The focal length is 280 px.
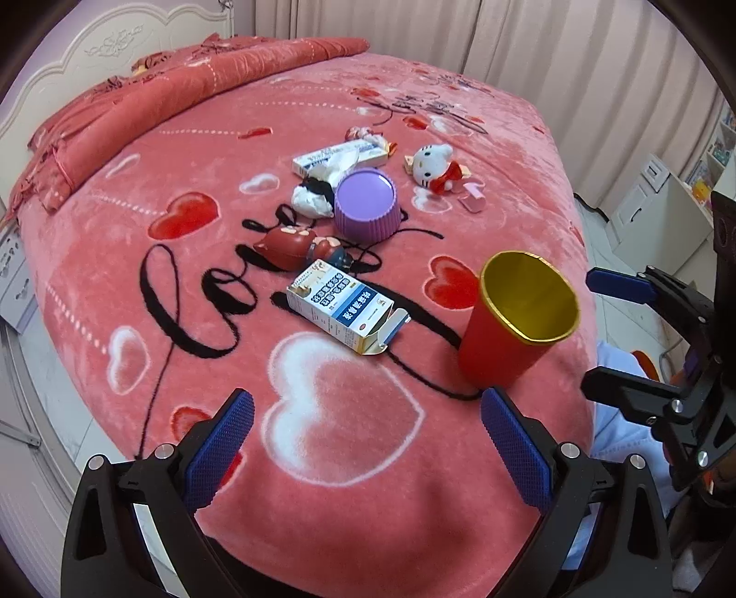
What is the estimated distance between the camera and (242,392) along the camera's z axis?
10.3 cm

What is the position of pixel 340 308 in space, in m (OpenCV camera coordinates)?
(-0.017, -0.006, 0.187)

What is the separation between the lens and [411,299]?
22.8 centimetres

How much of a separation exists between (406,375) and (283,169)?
0.964 ft

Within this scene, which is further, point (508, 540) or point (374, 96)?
point (374, 96)

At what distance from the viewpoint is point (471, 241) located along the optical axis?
271 millimetres

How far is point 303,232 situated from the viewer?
0.215 m

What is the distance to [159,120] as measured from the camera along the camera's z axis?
1.410 ft

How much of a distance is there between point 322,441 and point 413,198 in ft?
0.872

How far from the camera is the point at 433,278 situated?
242mm

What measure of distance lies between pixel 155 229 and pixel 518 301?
364 mm

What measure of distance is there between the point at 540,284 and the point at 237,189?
12.77 inches

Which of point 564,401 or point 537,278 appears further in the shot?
point 564,401

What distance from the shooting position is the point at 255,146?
13.93 inches

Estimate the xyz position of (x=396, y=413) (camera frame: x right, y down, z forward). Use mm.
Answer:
(20, 63, 175)

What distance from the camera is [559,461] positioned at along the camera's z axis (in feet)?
0.200

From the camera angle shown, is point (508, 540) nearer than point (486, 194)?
Yes

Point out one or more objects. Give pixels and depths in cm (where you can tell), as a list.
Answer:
- bed (506, 483)
- purple cup (367, 204): 22.7 cm
